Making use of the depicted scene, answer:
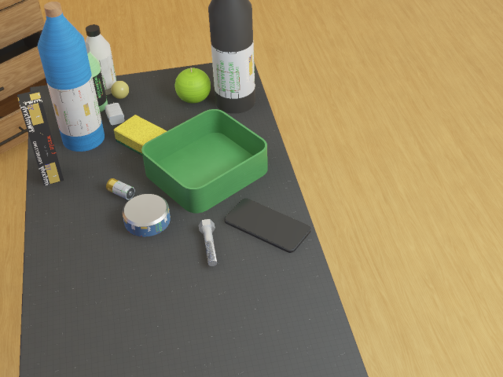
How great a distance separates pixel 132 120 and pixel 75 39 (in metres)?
0.23

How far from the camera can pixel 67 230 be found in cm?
137.5

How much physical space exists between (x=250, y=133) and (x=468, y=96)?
1.45 meters

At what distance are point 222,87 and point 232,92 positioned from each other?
0.02m

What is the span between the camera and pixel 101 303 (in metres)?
1.25

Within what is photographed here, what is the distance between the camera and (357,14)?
10.239 feet

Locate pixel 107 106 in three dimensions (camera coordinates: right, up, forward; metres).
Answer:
(-0.312, 0.178, 1.613)

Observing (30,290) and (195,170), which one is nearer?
(30,290)

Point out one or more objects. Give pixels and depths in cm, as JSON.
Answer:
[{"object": "box", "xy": [40, 137], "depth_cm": 139.1}, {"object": "bottle", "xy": [70, 82], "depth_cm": 142.6}]

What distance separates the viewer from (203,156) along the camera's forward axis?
1512 mm

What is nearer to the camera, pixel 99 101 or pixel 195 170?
pixel 195 170

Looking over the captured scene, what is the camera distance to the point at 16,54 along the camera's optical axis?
2.72m

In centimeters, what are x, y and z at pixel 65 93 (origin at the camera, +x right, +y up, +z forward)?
(-35.9, 18.3, 144.2)

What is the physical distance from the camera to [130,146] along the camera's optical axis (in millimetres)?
1532

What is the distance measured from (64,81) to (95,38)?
0.710 ft

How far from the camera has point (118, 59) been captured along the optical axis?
2.93 meters

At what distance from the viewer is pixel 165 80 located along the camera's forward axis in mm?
1720

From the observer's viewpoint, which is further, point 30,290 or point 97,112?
point 97,112
